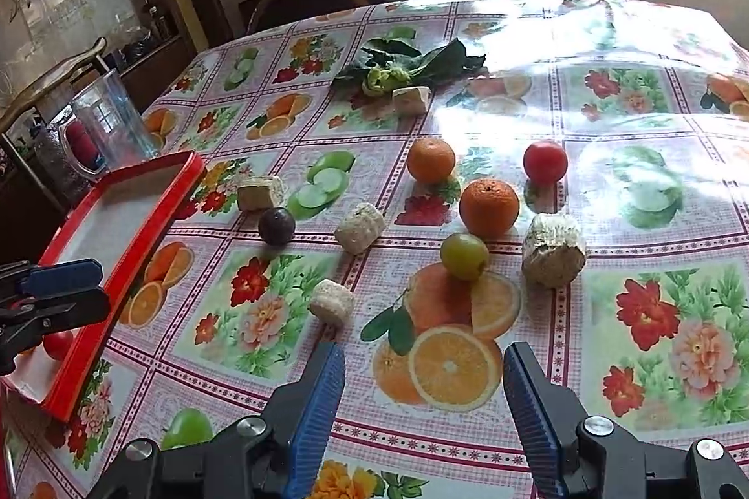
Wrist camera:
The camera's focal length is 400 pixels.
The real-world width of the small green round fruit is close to 2.7 cm.
